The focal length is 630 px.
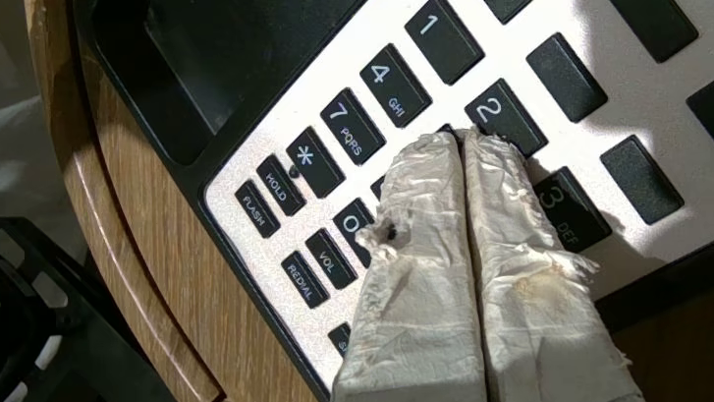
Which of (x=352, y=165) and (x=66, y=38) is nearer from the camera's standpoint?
(x=352, y=165)

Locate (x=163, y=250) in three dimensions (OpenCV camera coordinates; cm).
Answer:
(-7.1, 1.8, 24.0)

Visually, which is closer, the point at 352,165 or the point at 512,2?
the point at 512,2

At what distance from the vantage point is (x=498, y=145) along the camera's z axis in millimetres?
114

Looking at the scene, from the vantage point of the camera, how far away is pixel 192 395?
9.40 inches

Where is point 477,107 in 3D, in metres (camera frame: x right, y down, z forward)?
(0.023, -0.017, 0.116)

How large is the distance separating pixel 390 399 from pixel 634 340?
4.27 inches

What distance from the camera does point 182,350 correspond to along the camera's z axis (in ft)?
0.787

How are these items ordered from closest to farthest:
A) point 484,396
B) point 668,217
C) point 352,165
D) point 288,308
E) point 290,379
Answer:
point 484,396
point 668,217
point 352,165
point 288,308
point 290,379

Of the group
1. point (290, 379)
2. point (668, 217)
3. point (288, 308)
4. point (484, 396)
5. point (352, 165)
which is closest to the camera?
point (484, 396)

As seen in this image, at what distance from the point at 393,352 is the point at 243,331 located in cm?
15.5

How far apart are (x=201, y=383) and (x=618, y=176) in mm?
181

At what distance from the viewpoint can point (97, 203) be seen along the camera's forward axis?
10.01 inches

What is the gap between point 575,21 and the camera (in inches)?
3.98

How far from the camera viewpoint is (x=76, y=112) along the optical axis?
0.253 metres

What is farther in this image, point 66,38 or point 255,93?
point 66,38

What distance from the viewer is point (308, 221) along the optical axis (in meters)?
0.156

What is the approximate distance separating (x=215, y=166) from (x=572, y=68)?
10.1 centimetres

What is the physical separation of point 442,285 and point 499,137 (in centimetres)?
4.1

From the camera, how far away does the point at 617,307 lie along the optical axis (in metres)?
0.116

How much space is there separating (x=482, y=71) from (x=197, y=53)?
3.83 inches

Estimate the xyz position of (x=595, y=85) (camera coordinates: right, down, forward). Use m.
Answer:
(0.040, -0.019, 0.103)

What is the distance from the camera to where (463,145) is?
0.121 m
